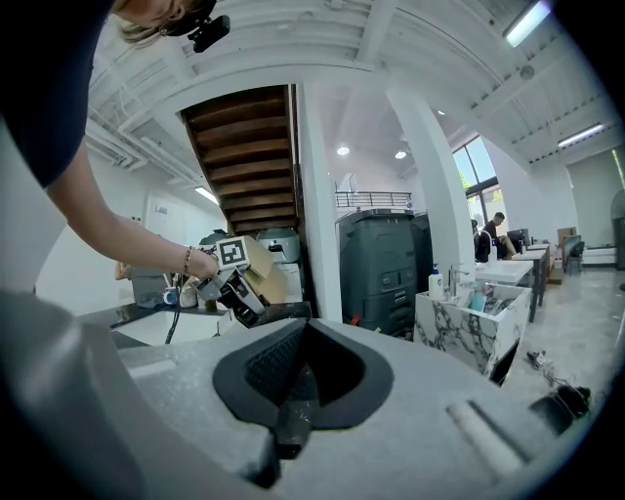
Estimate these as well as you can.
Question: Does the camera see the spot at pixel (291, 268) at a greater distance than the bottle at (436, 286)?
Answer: yes

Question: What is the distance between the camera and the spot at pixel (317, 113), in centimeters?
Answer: 92.4 cm

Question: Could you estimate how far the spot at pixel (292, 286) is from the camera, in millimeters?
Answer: 1220 mm

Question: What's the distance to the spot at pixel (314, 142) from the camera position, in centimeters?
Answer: 90.9 cm

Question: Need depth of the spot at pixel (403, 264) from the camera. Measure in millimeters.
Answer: 953 mm

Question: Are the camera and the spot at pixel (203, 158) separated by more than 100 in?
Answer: no

